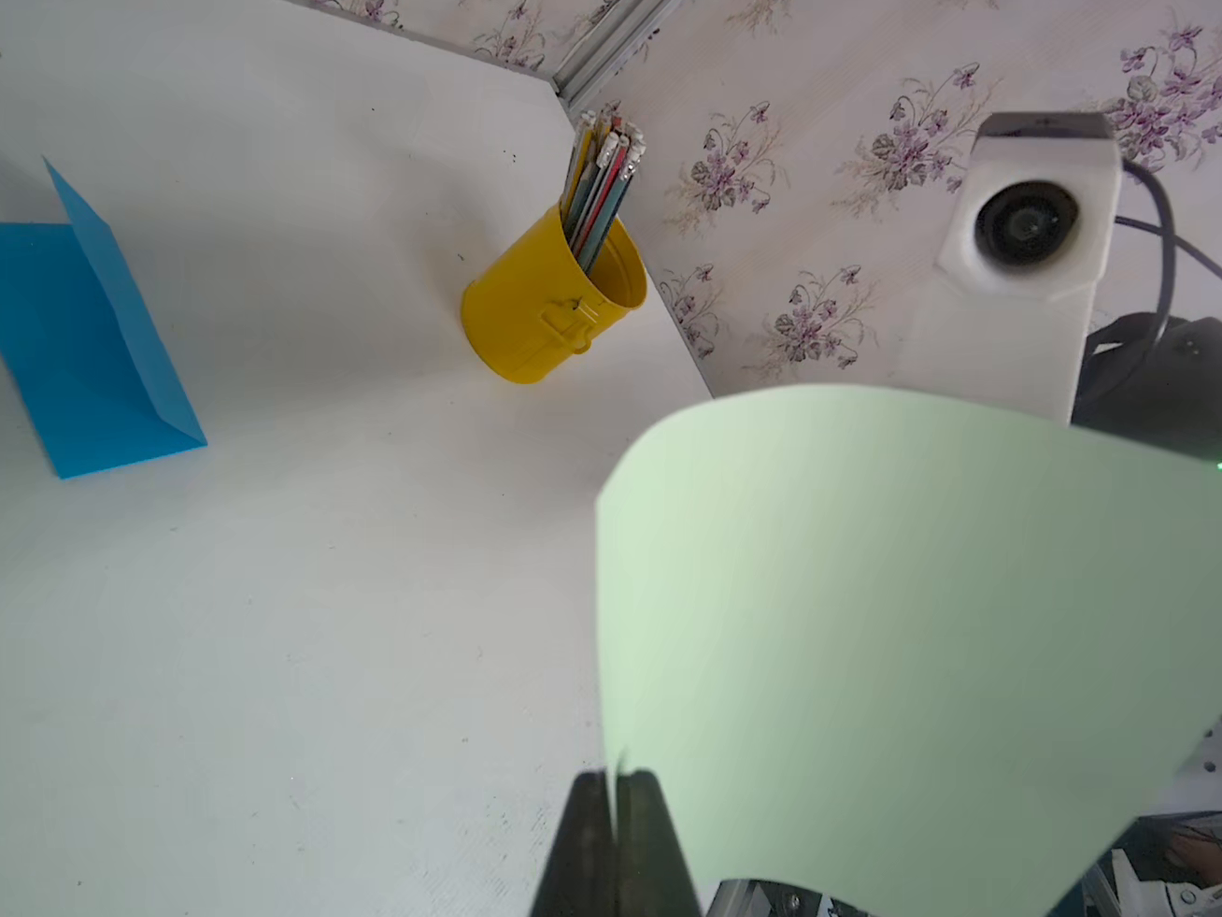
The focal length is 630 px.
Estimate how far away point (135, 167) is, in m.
0.35
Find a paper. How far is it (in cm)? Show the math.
Position in the image: (50, 281)
Edges: (23, 223), (133, 461)
Size in pixels = sqrt((133 - 23)^2 + (461 - 223)^2) = 262 px
Physical size ≈ 11.9 cm
Distance = focal length * physical size / size in pixels = 630 * 11.9 / 262 = 28.6 cm
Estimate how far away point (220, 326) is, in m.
0.35
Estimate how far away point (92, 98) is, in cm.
34.5
